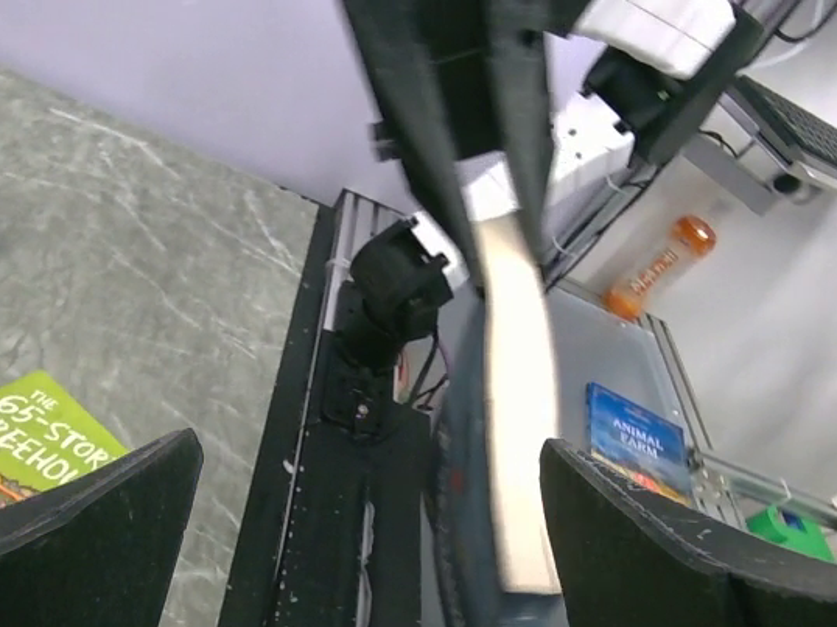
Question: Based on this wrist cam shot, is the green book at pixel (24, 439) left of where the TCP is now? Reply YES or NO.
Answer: YES

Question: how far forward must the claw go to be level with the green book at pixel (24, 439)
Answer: 14.1 centimetres

